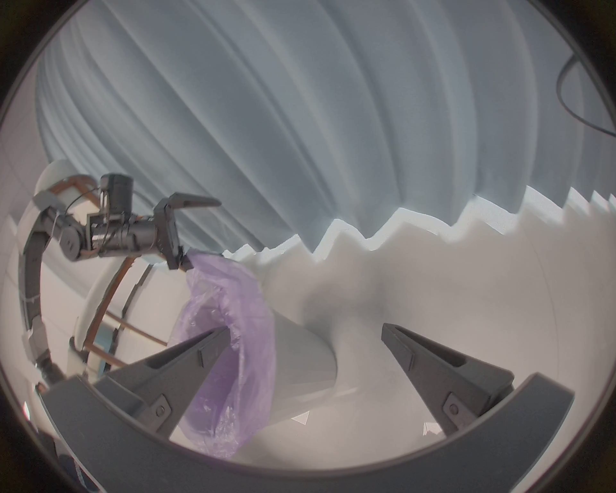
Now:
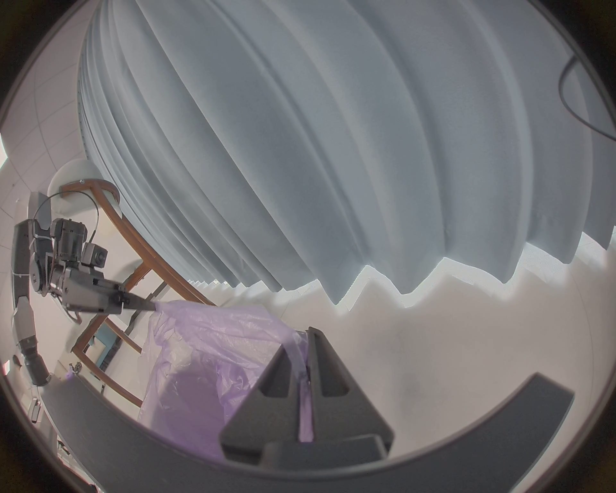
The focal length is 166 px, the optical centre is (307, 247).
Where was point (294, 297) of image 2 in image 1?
[277, 254]
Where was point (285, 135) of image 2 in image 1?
[258, 111]
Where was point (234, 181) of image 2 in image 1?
[213, 154]
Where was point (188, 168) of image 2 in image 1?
[168, 147]
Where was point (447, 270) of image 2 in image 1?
[403, 217]
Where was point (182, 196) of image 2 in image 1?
[160, 175]
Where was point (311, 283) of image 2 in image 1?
[291, 239]
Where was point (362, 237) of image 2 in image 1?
[330, 194]
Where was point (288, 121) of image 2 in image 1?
[260, 98]
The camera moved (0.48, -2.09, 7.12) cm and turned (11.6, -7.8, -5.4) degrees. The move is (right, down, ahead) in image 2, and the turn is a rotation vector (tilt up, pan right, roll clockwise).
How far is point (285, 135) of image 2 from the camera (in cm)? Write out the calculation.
In image 1: (258, 111)
Lens distortion: too large to triangulate
Depth ≈ 27.1 cm
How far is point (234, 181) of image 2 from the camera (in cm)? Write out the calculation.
In image 1: (213, 154)
Lens distortion: too large to triangulate
Depth ≈ 36.1 cm
